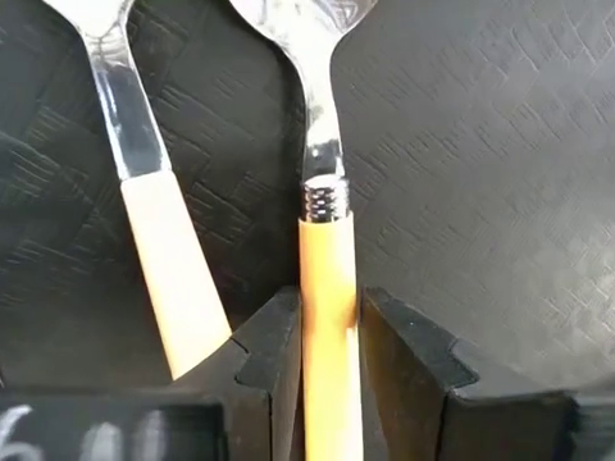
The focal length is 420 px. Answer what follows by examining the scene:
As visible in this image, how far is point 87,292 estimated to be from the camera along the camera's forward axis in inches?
3.60

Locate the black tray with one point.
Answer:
(525, 154)

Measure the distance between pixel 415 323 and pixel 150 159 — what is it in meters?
0.06

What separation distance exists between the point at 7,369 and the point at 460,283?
12.7 centimetres

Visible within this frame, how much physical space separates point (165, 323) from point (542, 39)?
126 millimetres

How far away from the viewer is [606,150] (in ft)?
0.47

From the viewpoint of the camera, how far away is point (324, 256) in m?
0.10

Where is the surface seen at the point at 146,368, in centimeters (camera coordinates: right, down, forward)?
(-4.1, 3.5, 10.3)

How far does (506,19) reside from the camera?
111mm

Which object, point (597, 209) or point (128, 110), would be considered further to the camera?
point (597, 209)

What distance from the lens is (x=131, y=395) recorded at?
0.04 meters

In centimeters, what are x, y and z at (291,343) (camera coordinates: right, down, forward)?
(-0.3, 2.1, 7.7)

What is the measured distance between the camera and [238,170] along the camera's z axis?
0.313 ft

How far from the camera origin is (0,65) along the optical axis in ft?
0.24

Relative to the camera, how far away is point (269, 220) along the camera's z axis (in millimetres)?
102

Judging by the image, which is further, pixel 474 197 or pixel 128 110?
pixel 474 197

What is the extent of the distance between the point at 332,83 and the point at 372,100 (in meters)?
0.01
